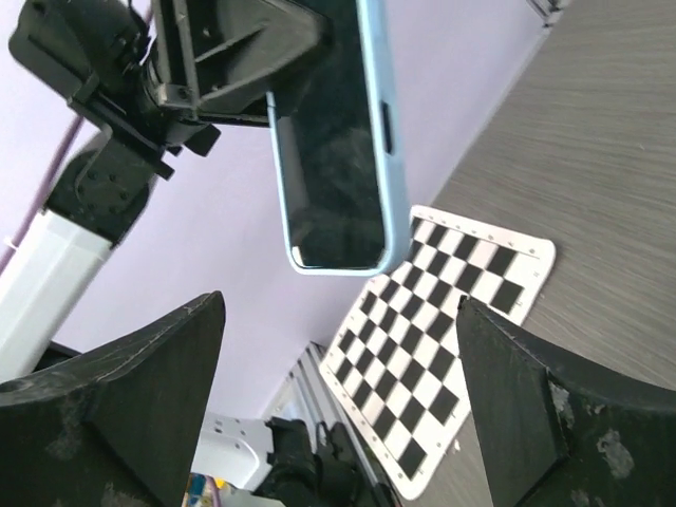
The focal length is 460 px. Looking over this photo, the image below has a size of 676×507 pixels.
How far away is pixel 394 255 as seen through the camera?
0.563 feet

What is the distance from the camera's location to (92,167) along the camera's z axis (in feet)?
1.005

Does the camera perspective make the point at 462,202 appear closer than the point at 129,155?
No

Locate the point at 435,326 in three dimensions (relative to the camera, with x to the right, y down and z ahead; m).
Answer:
(0.131, 0.098, 0.609)

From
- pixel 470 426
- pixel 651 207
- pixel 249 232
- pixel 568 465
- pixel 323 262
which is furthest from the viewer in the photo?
pixel 249 232

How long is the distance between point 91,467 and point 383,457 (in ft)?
1.823

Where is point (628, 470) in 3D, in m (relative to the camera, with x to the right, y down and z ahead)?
(0.038, 0.029, 0.058)

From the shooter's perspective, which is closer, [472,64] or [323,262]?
[323,262]

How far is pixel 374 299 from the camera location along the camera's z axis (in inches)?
30.06

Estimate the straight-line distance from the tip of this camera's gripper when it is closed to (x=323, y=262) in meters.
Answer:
0.058

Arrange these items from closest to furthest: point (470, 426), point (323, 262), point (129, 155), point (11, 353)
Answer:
1. point (323, 262)
2. point (129, 155)
3. point (11, 353)
4. point (470, 426)

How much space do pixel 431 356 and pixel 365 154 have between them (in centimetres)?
46.4

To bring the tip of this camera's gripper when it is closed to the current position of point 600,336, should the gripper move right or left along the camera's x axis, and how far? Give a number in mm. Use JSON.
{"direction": "right", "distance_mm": 246}

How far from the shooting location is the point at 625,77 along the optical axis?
535 mm

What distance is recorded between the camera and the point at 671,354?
364mm

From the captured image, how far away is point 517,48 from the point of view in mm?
787

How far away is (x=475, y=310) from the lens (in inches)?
5.08

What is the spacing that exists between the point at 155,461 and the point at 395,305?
0.621 meters

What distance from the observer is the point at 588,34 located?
625mm

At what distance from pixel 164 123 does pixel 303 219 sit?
6.30 inches

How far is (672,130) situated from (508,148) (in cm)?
22.4

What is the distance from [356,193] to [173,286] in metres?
0.646

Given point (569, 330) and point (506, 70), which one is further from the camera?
point (506, 70)

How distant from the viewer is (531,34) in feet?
2.577

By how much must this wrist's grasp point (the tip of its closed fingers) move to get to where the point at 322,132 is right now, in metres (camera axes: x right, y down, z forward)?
(-0.006, -0.068, 0.042)

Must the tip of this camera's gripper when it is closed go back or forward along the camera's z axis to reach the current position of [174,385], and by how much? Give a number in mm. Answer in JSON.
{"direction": "back", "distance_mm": 40}

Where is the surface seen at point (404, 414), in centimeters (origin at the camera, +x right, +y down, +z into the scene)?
(8.5, 20.7, 58.3)
